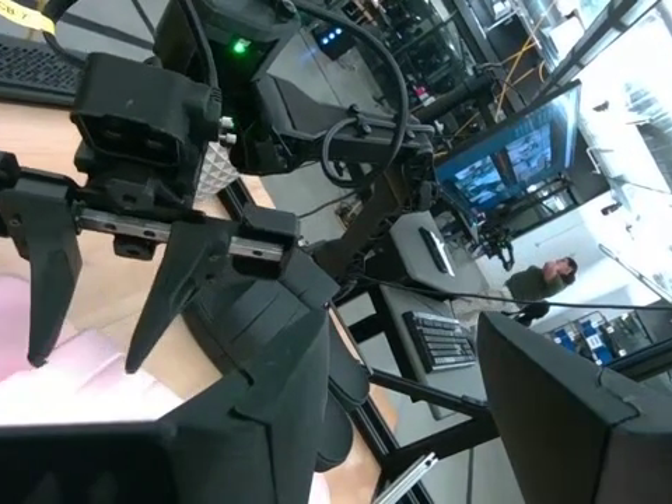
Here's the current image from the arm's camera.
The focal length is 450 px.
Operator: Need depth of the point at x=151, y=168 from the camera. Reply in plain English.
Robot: 245mm, roughly.
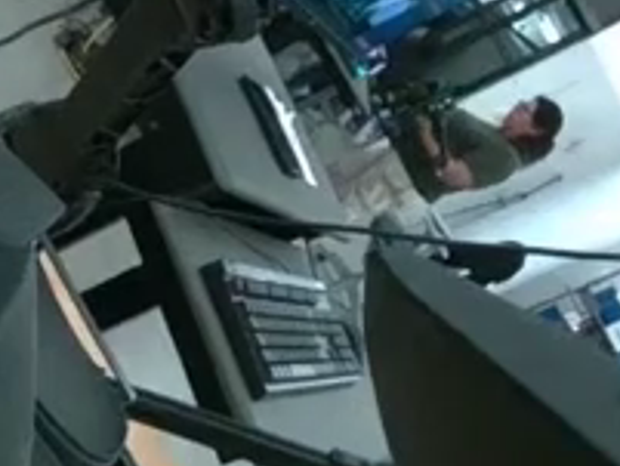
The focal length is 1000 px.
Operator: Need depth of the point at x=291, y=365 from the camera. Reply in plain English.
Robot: 1213mm, roughly.
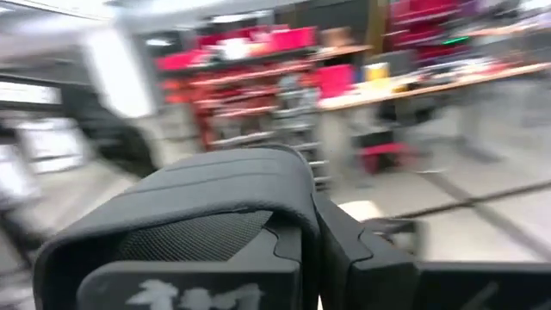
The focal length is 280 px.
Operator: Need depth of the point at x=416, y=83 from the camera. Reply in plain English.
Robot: 2148mm, roughly.
